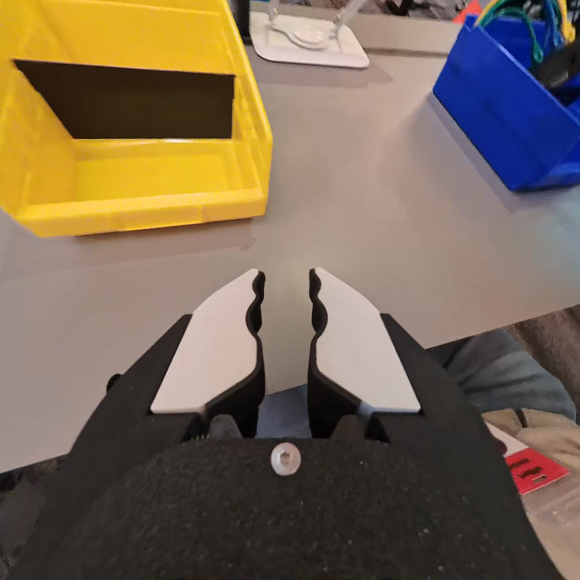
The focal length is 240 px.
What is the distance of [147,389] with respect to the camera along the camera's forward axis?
66 mm

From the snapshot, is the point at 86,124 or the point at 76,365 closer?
the point at 76,365

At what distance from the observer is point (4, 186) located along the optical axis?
0.186m

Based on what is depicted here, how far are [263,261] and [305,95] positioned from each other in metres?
0.332

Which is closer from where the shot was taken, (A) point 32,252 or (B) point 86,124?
(A) point 32,252

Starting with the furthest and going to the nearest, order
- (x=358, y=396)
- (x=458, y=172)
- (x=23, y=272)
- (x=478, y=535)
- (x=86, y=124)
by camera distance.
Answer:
(x=458, y=172) > (x=86, y=124) > (x=23, y=272) > (x=358, y=396) > (x=478, y=535)

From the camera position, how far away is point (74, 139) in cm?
28.9

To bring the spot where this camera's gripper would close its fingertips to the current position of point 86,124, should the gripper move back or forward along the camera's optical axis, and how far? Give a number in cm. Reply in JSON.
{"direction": "forward", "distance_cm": 13.4}

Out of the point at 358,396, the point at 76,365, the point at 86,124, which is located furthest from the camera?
the point at 86,124

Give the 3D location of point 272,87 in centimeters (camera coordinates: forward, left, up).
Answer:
(40.7, 2.9, 33.9)

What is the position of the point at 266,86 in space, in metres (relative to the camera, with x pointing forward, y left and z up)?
(0.406, 0.039, 0.339)

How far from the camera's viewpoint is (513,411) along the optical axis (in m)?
0.326

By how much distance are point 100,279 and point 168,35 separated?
336mm

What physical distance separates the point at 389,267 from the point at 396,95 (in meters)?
0.381

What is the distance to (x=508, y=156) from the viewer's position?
1.252 feet

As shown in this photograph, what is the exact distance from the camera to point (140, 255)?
0.831ft

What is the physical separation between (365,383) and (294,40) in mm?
638

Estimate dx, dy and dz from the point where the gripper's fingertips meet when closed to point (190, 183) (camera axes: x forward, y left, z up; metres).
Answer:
(0.155, 0.120, 0.120)

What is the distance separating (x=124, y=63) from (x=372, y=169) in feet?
1.223

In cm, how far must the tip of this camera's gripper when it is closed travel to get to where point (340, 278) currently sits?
14.9

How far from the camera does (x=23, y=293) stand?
22.1cm

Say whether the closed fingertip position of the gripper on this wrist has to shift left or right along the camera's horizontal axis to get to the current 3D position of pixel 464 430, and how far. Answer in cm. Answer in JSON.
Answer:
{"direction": "right", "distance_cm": 4.3}

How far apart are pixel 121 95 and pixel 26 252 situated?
0.189 m

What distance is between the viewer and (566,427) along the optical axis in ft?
0.960

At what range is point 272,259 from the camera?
0.276m

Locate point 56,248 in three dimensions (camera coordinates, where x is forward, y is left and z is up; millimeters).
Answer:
(242, 233, 41)

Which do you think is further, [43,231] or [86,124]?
[86,124]
